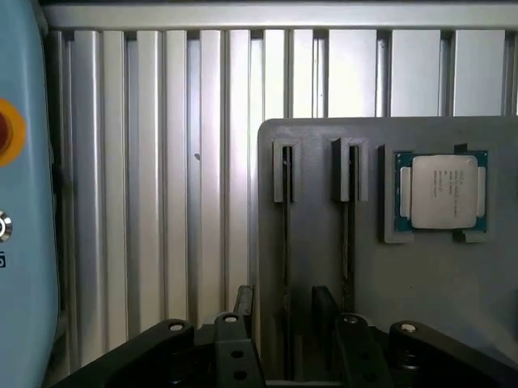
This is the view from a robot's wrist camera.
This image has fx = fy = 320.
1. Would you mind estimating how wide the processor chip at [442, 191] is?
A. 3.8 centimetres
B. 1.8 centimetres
A. 3.8 centimetres
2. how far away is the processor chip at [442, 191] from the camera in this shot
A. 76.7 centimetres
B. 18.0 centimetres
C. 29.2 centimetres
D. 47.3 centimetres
B. 18.0 centimetres
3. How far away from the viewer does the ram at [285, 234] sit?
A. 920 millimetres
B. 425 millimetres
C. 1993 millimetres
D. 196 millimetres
D. 196 millimetres
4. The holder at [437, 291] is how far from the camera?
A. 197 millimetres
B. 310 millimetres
A. 197 millimetres
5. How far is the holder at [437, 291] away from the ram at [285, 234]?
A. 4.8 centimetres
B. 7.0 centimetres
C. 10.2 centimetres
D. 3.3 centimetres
C. 10.2 centimetres
